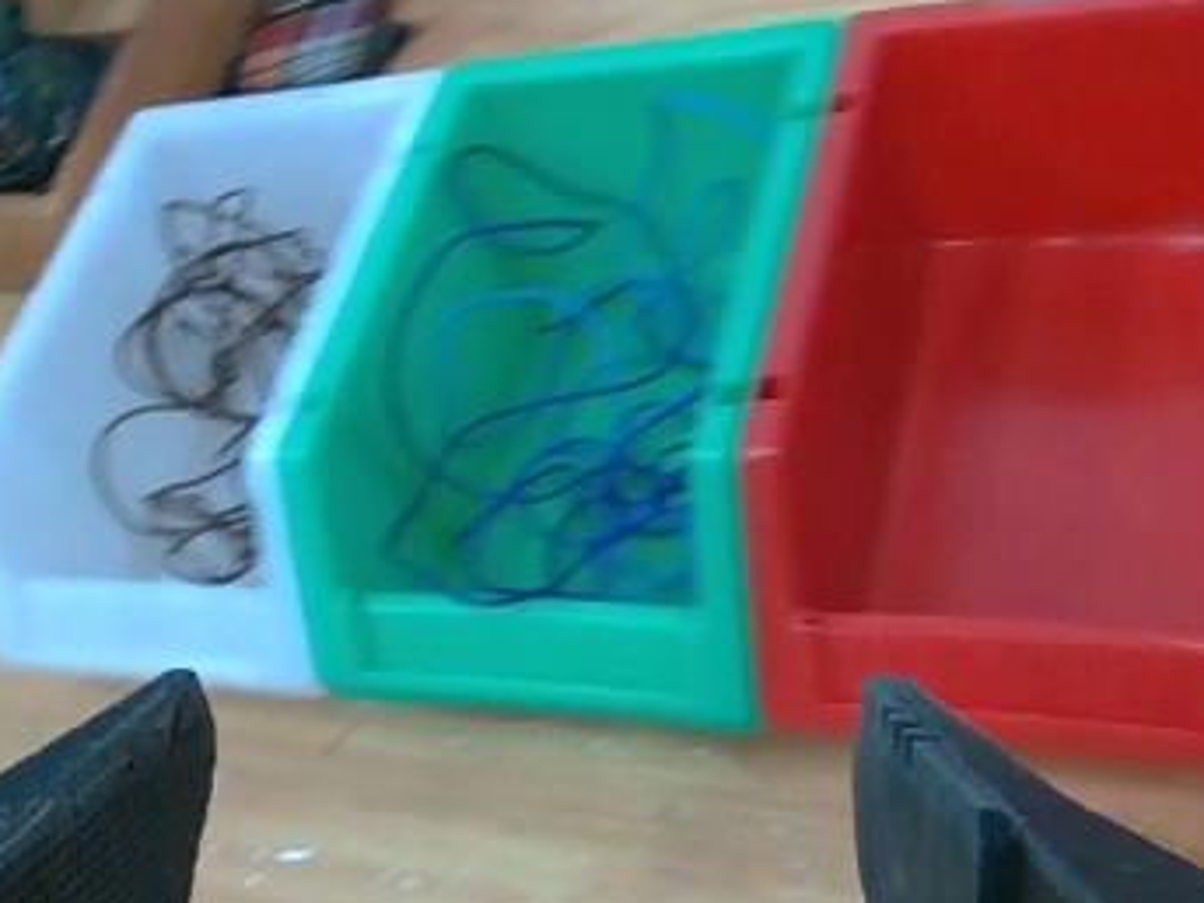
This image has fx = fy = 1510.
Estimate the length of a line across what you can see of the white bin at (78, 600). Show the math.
Physical span ≈ 18.5 cm
Edges: (109, 672), (222, 98)
Span in pixels = √((222 − 109)² + (672 − 98)²) = 585 px
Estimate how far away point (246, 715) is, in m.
0.439
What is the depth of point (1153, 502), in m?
0.367
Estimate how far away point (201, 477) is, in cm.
48.2
